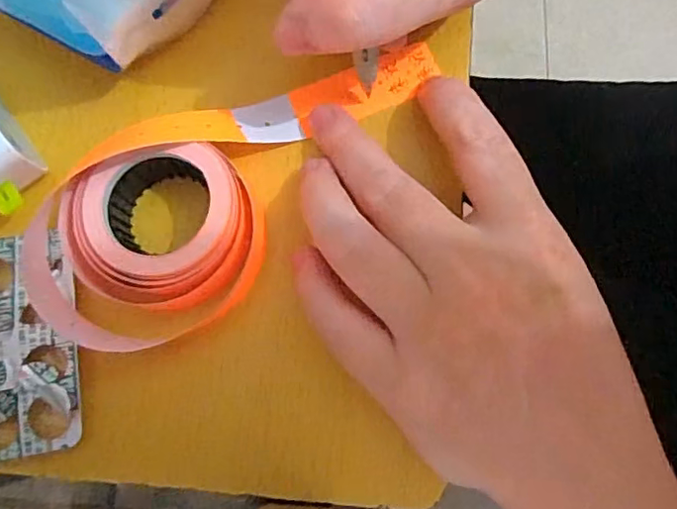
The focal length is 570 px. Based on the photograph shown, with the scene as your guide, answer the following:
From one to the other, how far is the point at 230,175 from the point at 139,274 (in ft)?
0.147

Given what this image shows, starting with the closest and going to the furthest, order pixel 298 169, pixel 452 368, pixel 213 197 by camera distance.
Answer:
pixel 452 368 → pixel 213 197 → pixel 298 169

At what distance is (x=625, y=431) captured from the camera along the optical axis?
189 millimetres

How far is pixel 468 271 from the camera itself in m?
0.176

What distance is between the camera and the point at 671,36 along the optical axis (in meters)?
0.991

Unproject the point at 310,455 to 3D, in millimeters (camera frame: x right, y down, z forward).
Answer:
(-10, 69, 202)

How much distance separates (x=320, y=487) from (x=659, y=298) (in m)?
0.318

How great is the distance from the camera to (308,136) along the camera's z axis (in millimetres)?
223

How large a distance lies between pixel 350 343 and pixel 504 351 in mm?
48

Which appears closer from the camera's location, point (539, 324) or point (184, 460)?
point (539, 324)

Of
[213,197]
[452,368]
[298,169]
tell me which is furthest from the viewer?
[298,169]

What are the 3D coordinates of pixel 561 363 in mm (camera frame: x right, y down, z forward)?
(71, 34, 181)

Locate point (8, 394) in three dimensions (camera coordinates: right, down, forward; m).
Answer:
(-0.112, 0.048, 0.201)

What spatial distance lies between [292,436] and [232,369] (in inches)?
1.28

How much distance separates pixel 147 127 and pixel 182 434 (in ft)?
0.357

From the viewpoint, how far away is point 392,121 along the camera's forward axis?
224 mm

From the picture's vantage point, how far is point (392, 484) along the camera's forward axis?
19.8cm

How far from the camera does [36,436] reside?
0.650ft

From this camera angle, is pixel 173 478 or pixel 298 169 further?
pixel 298 169

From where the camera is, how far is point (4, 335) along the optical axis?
0.206 metres

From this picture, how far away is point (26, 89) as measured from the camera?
0.757 feet

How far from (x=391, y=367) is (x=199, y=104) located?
0.130 metres

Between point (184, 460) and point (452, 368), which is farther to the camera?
point (184, 460)
